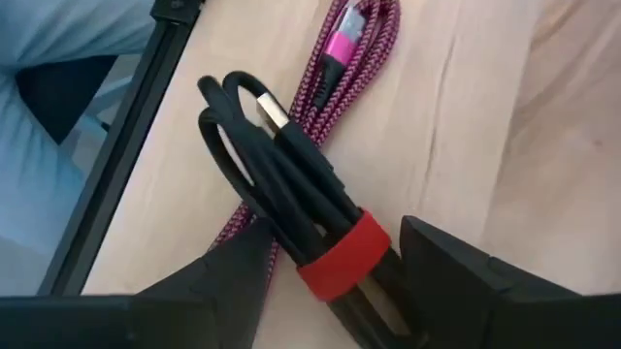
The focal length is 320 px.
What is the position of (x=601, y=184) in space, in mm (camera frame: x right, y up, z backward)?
(106, -3, -113)

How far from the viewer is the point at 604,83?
11.9 centimetres

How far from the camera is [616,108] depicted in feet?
0.383

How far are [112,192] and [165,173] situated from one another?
0.028 metres

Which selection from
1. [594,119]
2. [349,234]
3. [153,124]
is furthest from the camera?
[153,124]

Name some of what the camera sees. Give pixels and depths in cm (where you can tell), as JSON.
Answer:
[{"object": "magenta braided cable", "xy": [354, 58]}, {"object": "red strap", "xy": [345, 259], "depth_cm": 9.4}]

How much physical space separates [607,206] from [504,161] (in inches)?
1.45

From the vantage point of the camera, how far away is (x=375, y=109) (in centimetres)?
13.1

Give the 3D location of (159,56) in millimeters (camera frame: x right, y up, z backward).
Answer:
(-73, 59, -154)

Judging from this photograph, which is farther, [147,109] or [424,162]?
[147,109]

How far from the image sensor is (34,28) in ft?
1.580

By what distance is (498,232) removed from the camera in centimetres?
11.5

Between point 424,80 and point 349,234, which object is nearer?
point 349,234

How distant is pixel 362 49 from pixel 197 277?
0.106m

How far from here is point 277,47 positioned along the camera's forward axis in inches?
5.67

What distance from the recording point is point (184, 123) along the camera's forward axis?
0.474ft

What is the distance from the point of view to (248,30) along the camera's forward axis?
14.8 centimetres

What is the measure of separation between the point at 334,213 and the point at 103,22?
0.607m
